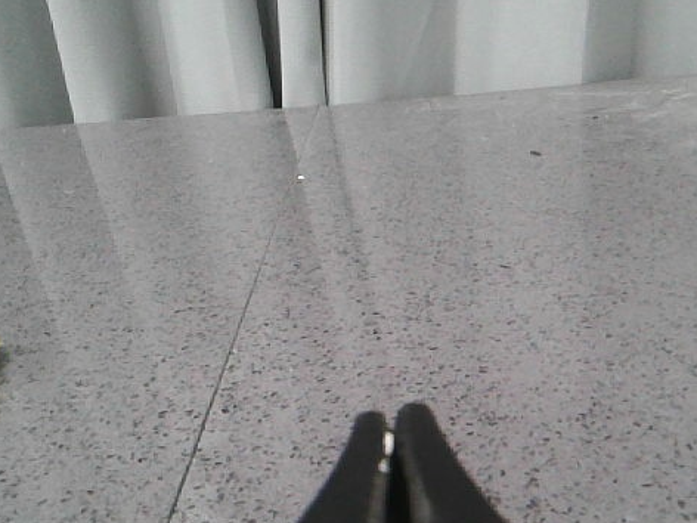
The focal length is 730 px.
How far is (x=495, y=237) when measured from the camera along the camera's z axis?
0.383 meters

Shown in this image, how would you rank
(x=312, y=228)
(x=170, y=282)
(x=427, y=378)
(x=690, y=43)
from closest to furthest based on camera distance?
1. (x=427, y=378)
2. (x=170, y=282)
3. (x=312, y=228)
4. (x=690, y=43)

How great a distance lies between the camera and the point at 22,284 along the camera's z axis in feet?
1.278

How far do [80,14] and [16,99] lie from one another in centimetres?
11.7

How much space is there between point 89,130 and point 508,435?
553mm

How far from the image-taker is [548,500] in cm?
21.2

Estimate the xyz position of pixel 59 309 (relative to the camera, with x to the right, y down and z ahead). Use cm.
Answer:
(-13.8, 2.3, 36.0)

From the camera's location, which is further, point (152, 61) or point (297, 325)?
point (152, 61)

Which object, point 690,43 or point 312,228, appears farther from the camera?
point 690,43

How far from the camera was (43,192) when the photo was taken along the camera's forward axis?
52.6cm

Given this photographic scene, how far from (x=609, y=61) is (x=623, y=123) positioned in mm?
150

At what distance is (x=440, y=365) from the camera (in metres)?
0.281

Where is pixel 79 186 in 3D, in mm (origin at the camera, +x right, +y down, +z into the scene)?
(-191, -53, 532)

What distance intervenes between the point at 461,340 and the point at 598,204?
0.161 meters

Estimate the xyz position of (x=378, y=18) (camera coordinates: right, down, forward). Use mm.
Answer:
(27, -218, 654)

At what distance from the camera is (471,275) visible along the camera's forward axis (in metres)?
0.345

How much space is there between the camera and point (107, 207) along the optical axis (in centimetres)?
48.7

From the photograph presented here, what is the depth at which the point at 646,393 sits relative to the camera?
0.252 metres

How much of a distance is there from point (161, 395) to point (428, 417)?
0.198 metres

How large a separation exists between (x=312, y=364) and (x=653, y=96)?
0.452 m

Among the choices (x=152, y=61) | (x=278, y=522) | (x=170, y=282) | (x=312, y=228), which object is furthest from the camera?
(x=152, y=61)

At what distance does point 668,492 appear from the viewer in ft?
0.688

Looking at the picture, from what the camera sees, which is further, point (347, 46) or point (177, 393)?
point (347, 46)
